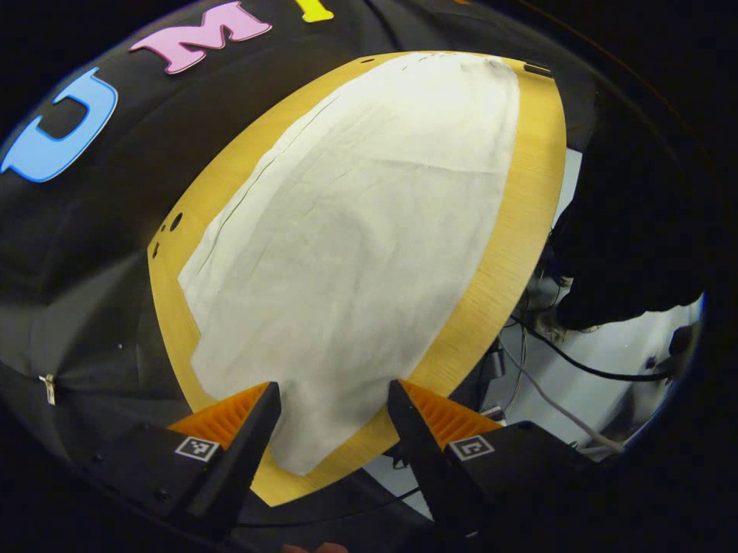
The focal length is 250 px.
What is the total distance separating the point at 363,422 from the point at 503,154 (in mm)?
281

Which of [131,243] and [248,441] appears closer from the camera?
[248,441]

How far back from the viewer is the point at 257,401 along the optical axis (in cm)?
11.2

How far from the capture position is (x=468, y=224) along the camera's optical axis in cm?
17.4

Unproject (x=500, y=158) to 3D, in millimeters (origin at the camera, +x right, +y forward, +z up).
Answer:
(126, 181, 122)

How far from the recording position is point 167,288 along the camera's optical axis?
0.337 meters

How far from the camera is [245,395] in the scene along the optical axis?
116 mm

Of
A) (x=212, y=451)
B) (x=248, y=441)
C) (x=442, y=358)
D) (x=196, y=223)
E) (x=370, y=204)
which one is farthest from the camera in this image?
(x=196, y=223)

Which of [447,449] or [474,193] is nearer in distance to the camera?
[447,449]

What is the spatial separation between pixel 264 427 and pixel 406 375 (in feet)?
0.319

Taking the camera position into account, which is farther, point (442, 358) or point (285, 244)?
point (285, 244)

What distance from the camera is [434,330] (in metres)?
0.157

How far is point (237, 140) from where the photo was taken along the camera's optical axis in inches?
20.32

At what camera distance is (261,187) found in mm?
316

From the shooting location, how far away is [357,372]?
0.163 metres

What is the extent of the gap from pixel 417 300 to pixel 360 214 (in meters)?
0.106

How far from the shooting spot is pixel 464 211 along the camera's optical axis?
17.9cm

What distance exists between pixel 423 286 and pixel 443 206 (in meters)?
0.078

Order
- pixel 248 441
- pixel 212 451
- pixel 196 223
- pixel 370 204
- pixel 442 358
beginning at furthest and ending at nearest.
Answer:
pixel 196 223 > pixel 370 204 > pixel 442 358 > pixel 248 441 > pixel 212 451

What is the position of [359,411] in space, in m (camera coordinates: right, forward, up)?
(-0.004, 0.151, -0.109)

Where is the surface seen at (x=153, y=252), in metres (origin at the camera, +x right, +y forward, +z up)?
(-0.561, 0.461, 0.078)

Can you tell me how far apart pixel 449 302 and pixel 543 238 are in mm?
92

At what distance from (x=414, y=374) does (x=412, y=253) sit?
0.325 feet
